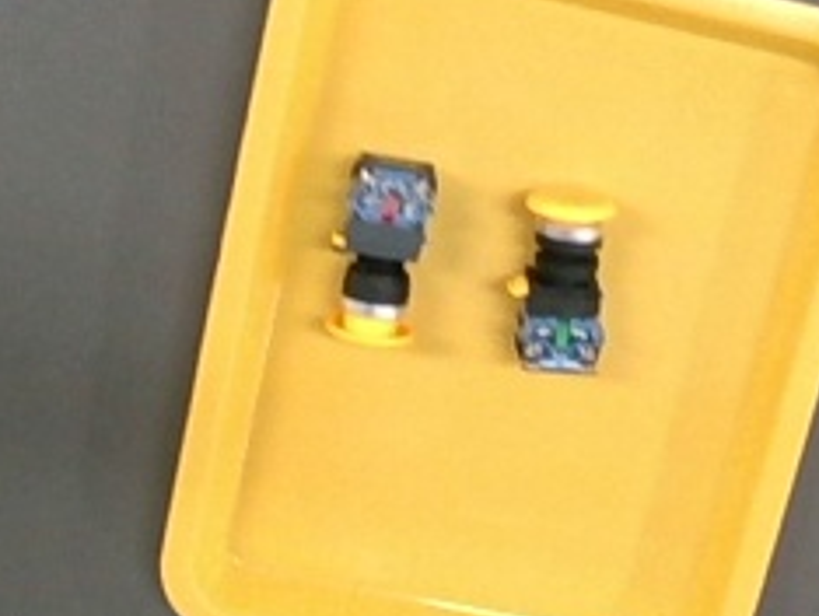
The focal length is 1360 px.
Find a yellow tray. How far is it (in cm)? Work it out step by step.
Location: (446, 516)
Endpoints: (222, 255), (817, 387)
Size in pixels = √((817 - 222)² + (387 - 255)²) = 609 px
True size ≈ 26.2 cm
Depth = focal length × true size / size in pixels = 1360 × 26.2 / 609 = 58.5 cm
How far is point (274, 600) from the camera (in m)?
0.62
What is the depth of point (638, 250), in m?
0.60
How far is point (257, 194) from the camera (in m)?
0.56
